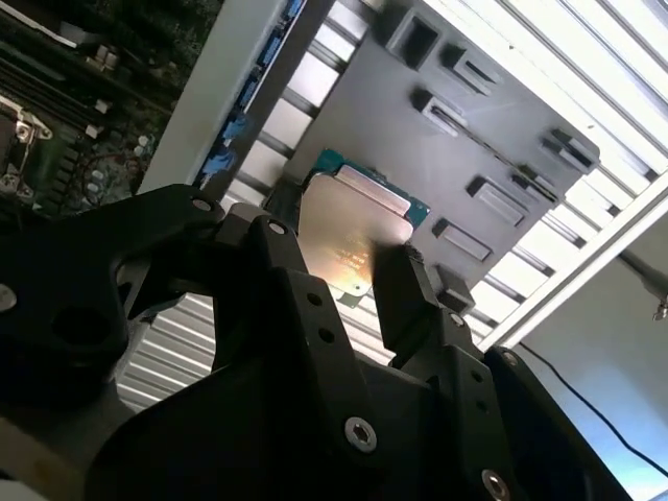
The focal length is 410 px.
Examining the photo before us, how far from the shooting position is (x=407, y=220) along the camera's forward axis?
145mm

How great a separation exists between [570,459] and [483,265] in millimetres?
325

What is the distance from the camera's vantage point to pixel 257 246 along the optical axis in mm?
103

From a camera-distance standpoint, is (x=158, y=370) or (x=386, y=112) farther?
(x=158, y=370)

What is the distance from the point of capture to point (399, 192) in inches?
5.61

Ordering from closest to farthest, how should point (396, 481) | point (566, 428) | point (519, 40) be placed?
point (396, 481) < point (566, 428) < point (519, 40)

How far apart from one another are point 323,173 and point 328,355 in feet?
0.249

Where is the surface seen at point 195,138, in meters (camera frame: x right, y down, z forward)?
(-0.055, -0.045, 0.164)

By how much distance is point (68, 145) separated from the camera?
0.313m

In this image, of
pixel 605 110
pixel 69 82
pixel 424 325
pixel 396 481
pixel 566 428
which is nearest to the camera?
pixel 396 481

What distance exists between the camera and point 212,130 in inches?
6.44

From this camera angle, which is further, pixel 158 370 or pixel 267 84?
pixel 158 370

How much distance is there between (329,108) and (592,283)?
0.367 metres

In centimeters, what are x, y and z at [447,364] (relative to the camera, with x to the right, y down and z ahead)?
(2.6, 2.6, 9.4)

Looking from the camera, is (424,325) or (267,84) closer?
(424,325)

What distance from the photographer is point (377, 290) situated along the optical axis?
15.3cm

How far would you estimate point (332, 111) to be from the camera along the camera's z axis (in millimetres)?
324

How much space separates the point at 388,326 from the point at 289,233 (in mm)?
48

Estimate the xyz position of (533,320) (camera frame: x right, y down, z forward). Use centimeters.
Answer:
(21.5, 7.6, 43.9)

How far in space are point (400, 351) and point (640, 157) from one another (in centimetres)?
35.6

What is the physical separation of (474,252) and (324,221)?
27.0 centimetres

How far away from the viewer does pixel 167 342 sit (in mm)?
440

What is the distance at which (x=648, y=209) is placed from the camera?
381 millimetres
